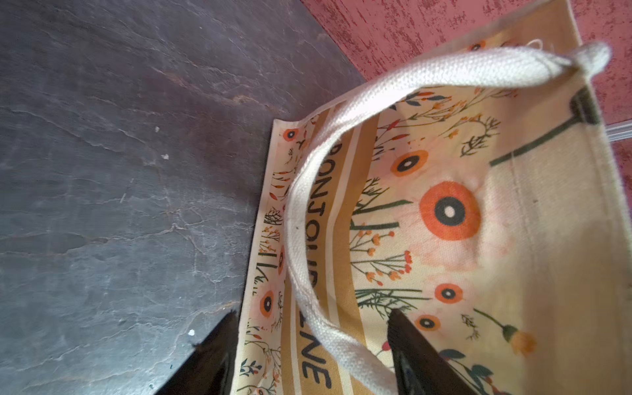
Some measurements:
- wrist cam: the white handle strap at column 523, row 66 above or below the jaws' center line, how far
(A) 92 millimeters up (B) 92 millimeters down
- A
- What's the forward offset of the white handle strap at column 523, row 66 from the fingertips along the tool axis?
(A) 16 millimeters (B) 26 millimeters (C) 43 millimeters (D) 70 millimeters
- D
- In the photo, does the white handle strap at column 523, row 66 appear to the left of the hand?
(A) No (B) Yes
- A
